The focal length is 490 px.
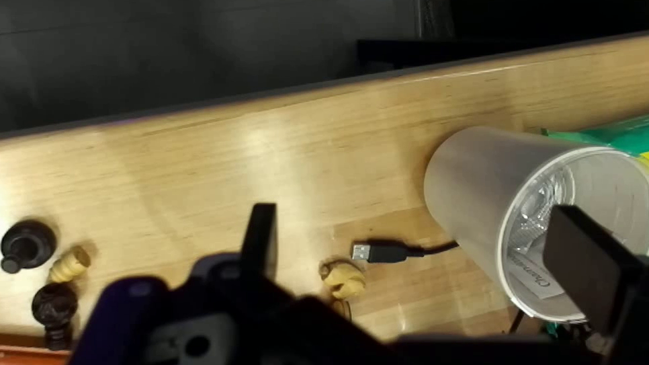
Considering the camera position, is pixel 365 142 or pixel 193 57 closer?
pixel 365 142

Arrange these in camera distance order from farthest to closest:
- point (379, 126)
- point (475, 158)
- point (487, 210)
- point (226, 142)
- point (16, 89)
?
point (16, 89)
point (379, 126)
point (226, 142)
point (475, 158)
point (487, 210)

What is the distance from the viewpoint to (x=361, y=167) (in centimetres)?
35.2

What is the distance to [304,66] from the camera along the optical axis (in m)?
1.271

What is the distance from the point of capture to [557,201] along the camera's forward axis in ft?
1.058

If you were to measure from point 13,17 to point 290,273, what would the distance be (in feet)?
3.585

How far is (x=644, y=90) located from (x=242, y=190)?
0.326 m

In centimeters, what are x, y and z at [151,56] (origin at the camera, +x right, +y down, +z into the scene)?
(-41.8, -30.6, 118.3)

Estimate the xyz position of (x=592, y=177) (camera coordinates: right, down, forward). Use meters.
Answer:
(0.164, -0.003, 0.303)

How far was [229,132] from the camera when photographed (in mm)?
325

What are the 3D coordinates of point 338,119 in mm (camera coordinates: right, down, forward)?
(10, -44, 339)

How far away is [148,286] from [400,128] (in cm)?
27.0

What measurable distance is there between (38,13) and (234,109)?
1038 millimetres

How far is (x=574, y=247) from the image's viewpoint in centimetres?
14.4

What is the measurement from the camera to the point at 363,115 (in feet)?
1.125

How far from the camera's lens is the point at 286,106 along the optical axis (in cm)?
32.9

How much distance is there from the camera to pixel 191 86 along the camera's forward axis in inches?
48.05

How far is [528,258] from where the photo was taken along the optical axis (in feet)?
1.054

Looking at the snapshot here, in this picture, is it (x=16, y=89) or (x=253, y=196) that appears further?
(x=16, y=89)

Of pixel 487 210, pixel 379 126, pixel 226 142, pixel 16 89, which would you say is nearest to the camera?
pixel 487 210

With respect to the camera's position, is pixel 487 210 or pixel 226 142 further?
pixel 226 142

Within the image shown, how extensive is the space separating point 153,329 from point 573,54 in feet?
1.223

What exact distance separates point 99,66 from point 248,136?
0.996 m
